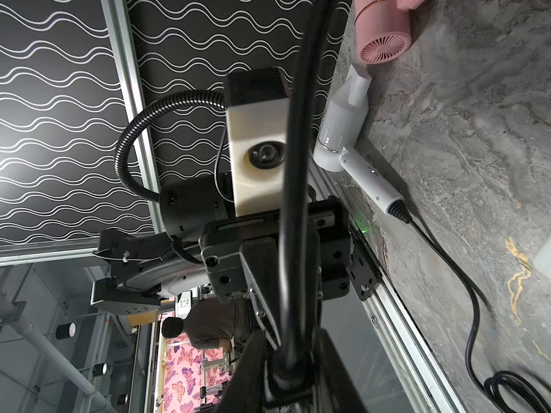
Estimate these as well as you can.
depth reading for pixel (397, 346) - 364 millimetres
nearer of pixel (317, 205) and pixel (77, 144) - pixel (317, 205)
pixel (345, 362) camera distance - 531 millimetres
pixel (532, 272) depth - 203 millimetres
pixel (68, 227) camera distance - 643 millimetres
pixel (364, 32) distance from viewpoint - 301 millimetres
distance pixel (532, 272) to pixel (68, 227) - 846 millimetres
